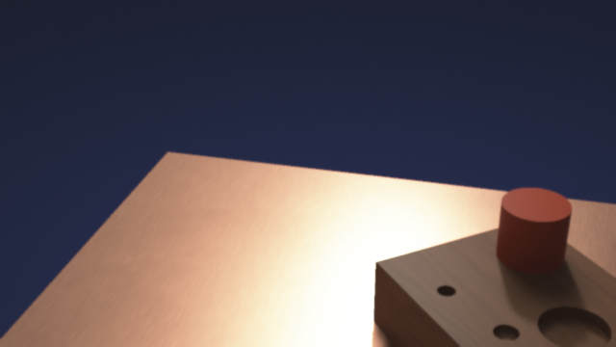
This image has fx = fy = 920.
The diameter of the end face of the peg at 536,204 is 5 centimetres.
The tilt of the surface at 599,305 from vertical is 90°.
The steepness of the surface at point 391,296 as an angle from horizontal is 90°.
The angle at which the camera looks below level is 28°.
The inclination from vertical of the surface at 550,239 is 0°.
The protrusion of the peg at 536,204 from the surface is 4 centimetres.
